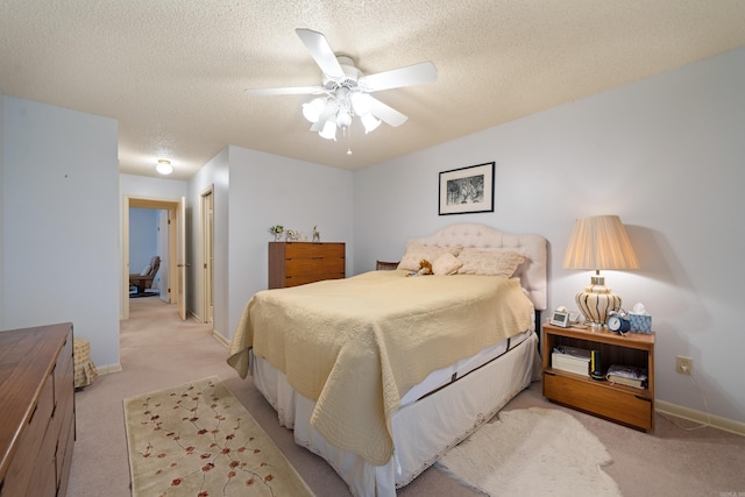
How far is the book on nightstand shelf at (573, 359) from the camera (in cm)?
228.9
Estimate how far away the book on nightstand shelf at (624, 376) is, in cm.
207.0
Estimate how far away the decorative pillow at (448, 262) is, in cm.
309.0
